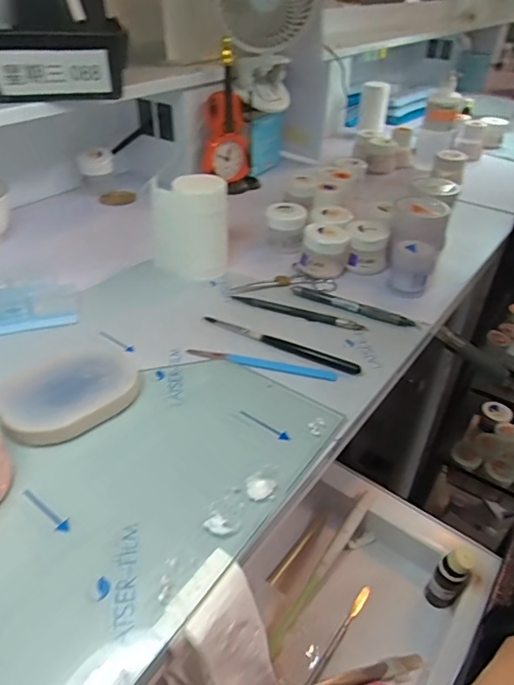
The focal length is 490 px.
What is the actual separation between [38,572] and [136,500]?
69mm

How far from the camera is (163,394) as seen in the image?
40.8 cm

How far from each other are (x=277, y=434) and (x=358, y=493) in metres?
0.17

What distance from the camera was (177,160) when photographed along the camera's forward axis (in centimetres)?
77.1

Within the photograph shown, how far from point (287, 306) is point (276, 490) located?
0.22 meters

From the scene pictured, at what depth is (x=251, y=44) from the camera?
728 millimetres

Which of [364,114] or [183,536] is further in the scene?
[364,114]

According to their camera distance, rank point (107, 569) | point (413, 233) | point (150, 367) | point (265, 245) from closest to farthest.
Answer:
point (107, 569) < point (150, 367) < point (413, 233) < point (265, 245)

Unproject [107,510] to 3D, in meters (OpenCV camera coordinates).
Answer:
(-0.098, 0.111, 0.322)

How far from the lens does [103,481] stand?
0.34m

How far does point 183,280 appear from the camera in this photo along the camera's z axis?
0.56 m

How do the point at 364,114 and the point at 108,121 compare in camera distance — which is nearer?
the point at 108,121

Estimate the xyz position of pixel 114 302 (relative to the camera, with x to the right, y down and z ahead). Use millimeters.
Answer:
(-149, -42, 512)

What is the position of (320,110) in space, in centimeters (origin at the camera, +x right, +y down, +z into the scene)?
(12.9, -47.4, 100.0)

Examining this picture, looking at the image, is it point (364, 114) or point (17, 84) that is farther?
point (364, 114)

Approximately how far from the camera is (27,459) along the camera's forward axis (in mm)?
352

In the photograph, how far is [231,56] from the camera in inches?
27.21

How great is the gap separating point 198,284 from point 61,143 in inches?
14.44

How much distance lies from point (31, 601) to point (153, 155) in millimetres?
685

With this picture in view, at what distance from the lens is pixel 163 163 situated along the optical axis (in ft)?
2.59

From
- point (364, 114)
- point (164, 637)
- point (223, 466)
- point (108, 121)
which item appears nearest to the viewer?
point (164, 637)

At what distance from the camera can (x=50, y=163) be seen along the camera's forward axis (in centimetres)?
73.1

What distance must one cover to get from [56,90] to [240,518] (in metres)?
0.49
